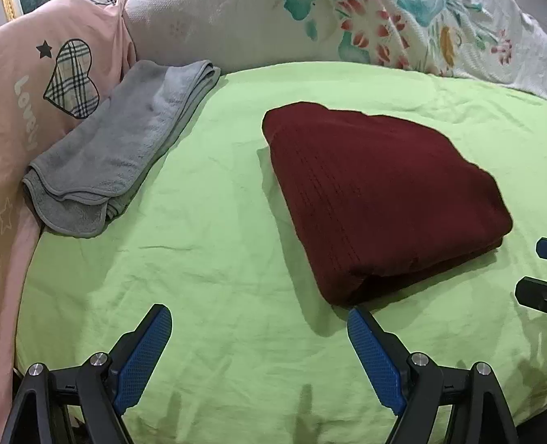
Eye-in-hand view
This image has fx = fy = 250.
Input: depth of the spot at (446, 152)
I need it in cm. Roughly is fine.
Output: 25
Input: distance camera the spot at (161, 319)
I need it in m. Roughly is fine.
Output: 0.10
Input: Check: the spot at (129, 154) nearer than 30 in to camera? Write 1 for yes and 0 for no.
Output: 1
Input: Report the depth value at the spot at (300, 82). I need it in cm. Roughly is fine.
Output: 49
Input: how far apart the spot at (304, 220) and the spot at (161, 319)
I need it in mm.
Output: 137
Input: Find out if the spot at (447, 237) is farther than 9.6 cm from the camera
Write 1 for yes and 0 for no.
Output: 1
